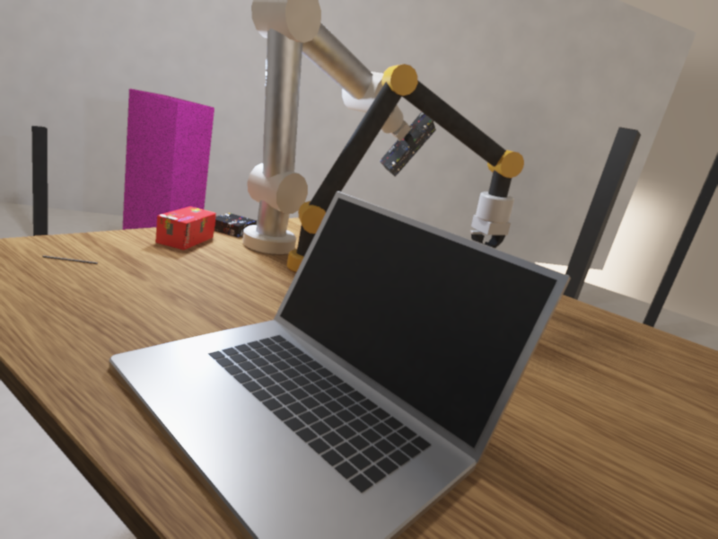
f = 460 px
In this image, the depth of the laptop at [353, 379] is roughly 0.572m.
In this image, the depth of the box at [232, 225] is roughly 1.067m.
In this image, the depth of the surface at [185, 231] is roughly 0.906m.
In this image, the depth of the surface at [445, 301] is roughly 0.540m.
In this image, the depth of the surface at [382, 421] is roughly 0.503m.
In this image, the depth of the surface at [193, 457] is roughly 0.399m.
